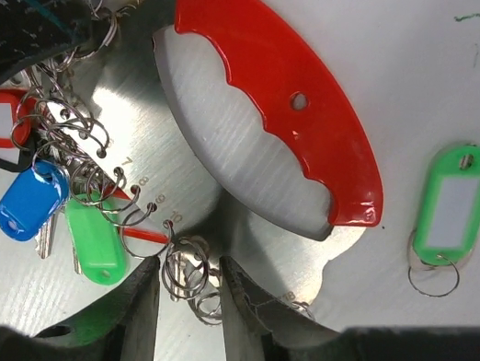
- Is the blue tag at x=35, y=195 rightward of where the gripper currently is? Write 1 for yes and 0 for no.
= 0
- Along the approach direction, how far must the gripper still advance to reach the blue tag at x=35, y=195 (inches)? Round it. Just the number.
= 1
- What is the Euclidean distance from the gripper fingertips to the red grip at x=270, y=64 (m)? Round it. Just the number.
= 0.08
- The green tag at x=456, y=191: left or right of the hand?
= right
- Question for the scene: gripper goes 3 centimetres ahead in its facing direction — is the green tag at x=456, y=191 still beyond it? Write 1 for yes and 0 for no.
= 0
